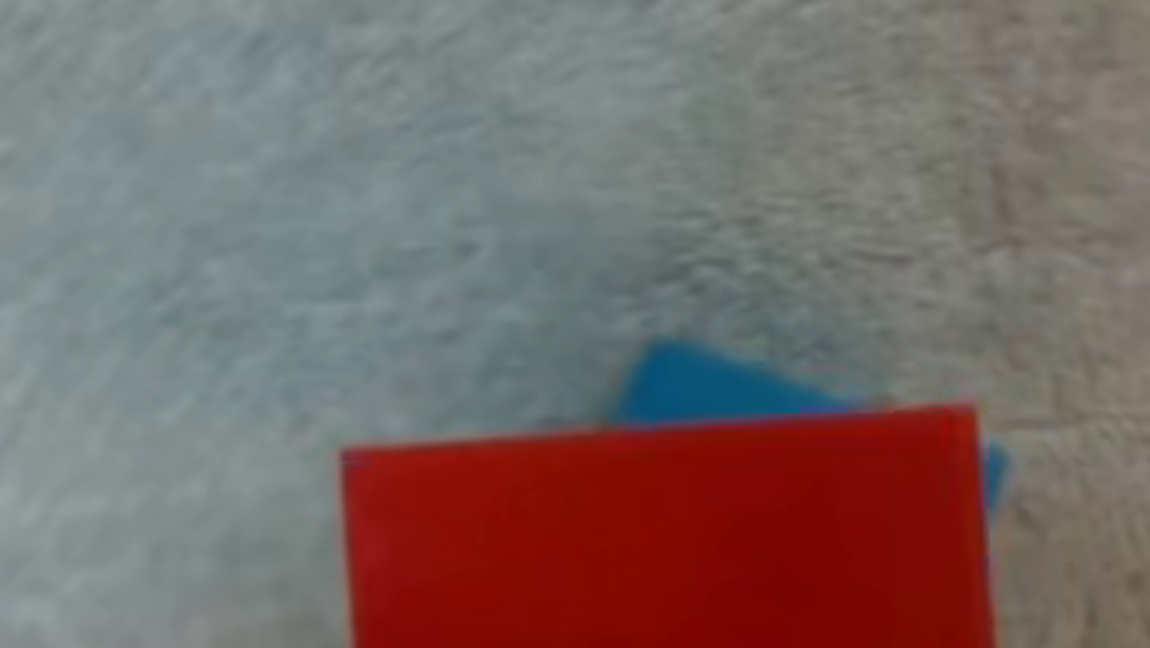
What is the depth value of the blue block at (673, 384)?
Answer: About 185mm.
